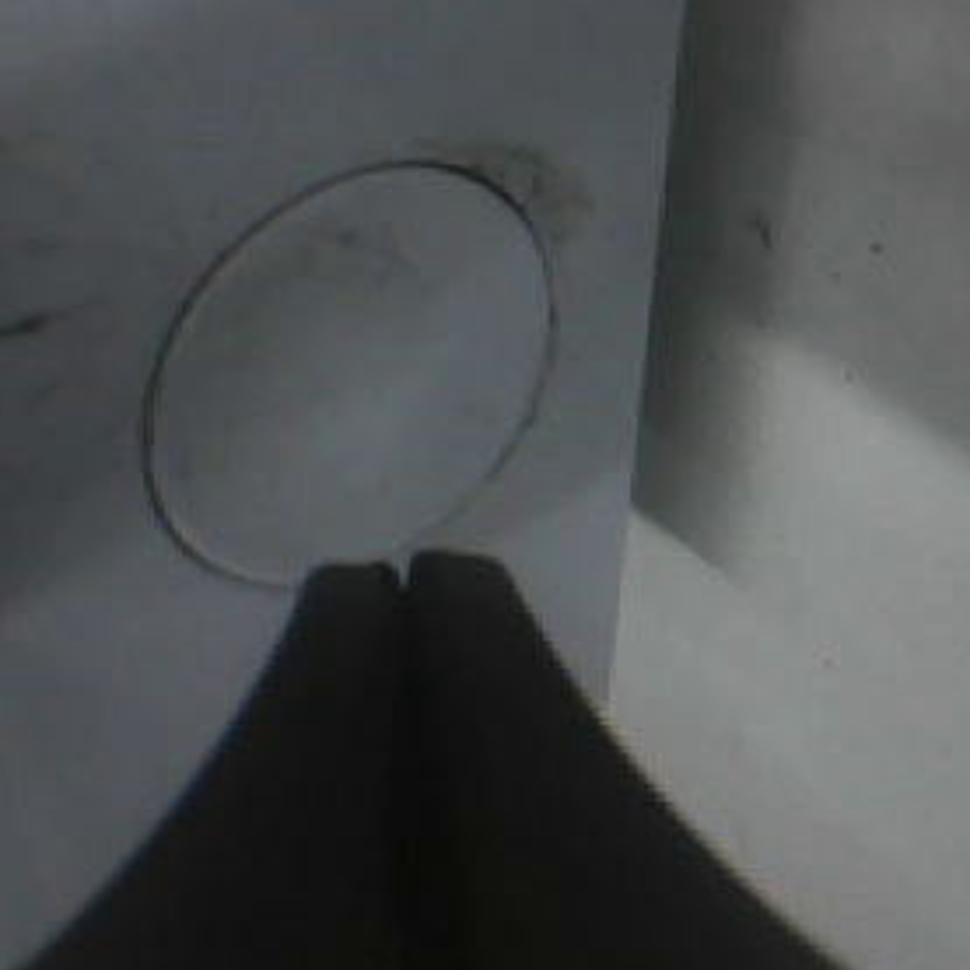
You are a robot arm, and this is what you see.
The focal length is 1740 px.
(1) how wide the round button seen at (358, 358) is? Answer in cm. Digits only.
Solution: 3
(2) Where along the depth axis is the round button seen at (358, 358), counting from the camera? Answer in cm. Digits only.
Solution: 13
